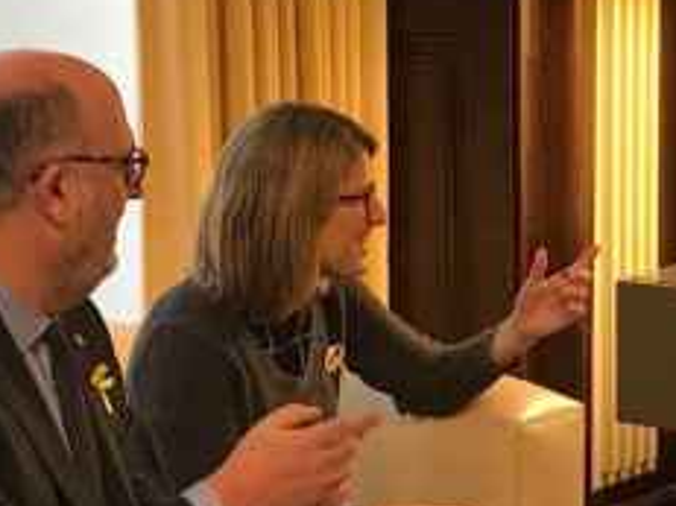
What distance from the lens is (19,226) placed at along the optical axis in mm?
2645

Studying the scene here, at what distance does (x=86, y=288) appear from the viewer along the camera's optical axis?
2716mm

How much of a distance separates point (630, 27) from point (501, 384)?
123cm

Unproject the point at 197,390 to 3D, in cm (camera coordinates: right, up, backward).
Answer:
(-18, -17, -334)

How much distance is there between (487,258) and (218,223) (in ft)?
4.05

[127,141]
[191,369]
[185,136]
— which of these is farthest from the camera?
[185,136]

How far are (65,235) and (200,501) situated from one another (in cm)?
30

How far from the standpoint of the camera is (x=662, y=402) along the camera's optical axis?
14.7 feet

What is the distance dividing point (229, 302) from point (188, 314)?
0.19 ft

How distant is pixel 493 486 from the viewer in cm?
357

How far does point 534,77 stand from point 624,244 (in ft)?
1.55

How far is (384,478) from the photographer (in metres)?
3.69

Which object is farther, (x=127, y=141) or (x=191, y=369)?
(x=191, y=369)

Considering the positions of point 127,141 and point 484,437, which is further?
point 484,437

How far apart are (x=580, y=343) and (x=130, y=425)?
181 cm

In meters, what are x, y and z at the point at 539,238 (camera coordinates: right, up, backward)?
(0.35, 0.03, -4.60)

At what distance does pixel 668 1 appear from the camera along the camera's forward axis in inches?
190

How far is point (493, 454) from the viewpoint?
3572 mm

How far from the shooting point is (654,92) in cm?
484

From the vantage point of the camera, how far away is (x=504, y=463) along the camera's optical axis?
3.57 meters

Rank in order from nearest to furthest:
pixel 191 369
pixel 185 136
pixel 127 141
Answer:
pixel 127 141, pixel 191 369, pixel 185 136

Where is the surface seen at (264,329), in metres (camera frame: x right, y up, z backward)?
(-0.10, -0.10, -3.47)

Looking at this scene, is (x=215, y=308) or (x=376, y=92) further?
(x=376, y=92)
